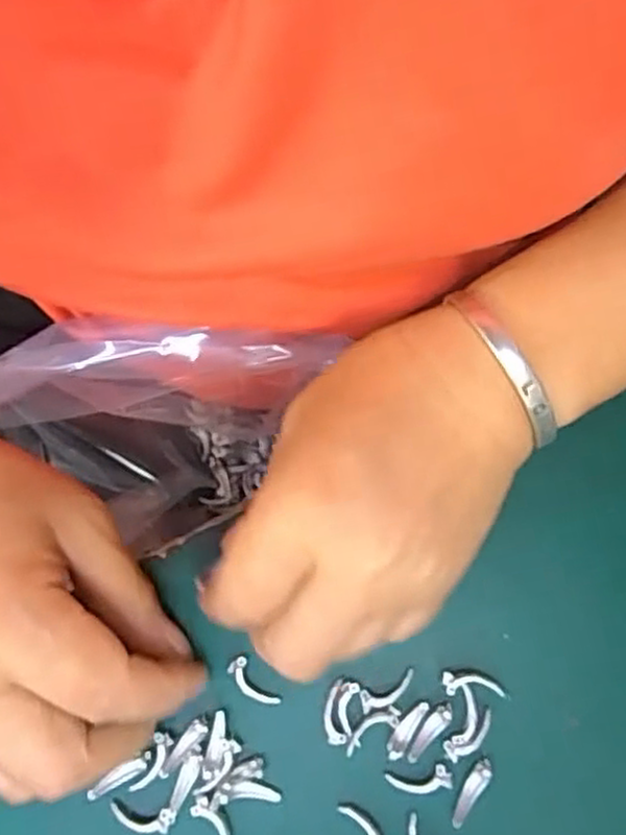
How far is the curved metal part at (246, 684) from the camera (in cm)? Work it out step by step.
Endpoints: (234, 657), (274, 705)
Real size ≈ 2.1 cm
Size in the image = √((274 − 234)² + (705 − 657)²) = 62 px
Focal length ≈ 750 px
Distance from the camera = focal length × real size ÷ size in the image = 750 × 2.1 ÷ 62 = 25.4 cm
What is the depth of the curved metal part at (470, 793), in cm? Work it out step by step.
Endpoints: (491, 763), (451, 822)
Real size ≈ 2.3 cm
Size in the image = √((491 − 451)² + (822 − 763)²) = 71 px
Distance from the camera = focal length × real size ÷ size in the image = 750 × 2.3 ÷ 71 = 24.3 cm
